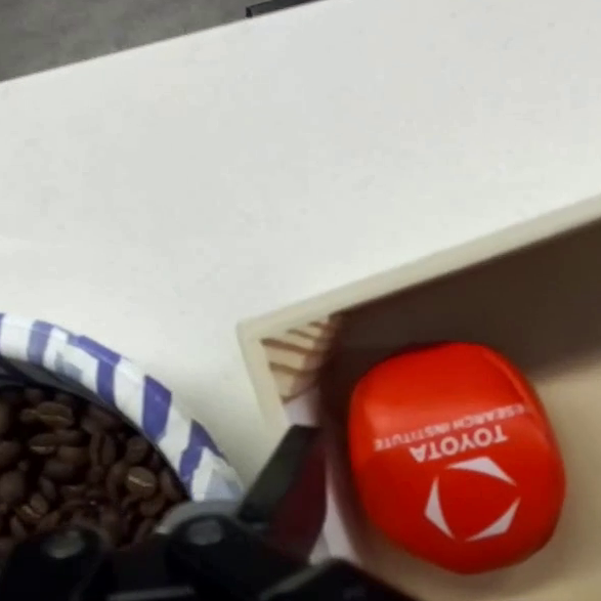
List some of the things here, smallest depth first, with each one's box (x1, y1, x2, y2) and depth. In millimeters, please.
- red ball: [348, 343, 565, 573]; 163 mm
- coffee bean: [126, 466, 159, 498]; 204 mm
- coffee bean: [34, 400, 75, 429]; 206 mm
- coffee bean: [28, 432, 58, 456]; 211 mm
- coffee bean: [41, 458, 78, 483]; 213 mm

